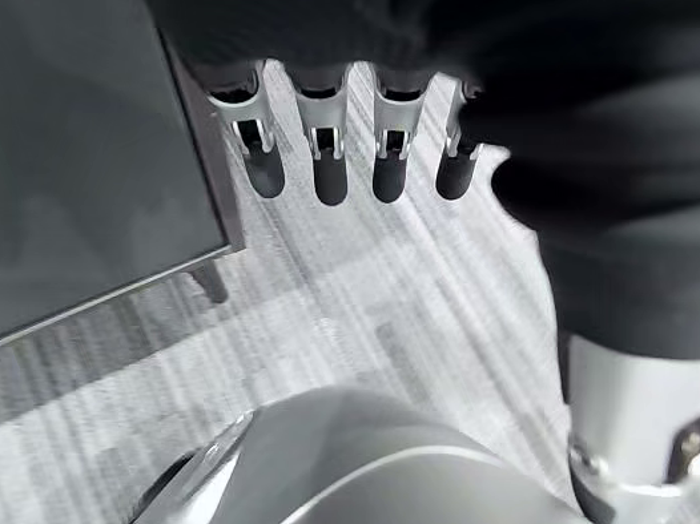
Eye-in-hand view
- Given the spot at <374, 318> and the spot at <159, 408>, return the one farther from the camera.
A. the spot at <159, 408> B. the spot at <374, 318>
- B
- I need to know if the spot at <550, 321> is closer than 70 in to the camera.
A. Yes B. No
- A
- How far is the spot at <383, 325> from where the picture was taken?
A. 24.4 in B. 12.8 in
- A
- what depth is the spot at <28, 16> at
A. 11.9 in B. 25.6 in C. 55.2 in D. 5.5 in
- D
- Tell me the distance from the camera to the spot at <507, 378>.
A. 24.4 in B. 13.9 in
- A
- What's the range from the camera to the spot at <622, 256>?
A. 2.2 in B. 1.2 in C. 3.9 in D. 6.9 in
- A
